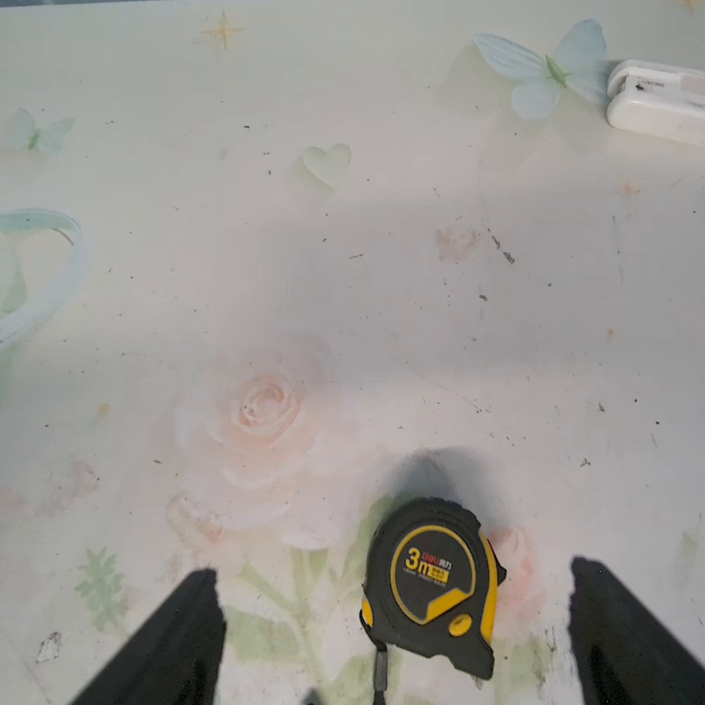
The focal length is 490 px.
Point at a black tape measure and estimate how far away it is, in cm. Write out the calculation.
Position in the image: (436, 572)
Opposite edges: (364, 591), (495, 604)
Size in the image = sqrt((495 - 364)^2 + (604 - 591)^2) = 132 px
Real size: about 6.0 cm
Distance from the camera = focal length * real size / size in the image = 490 * 6.0 / 132 = 22.3 cm
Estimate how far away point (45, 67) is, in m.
0.353
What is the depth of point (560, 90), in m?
0.373
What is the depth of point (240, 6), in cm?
38.4
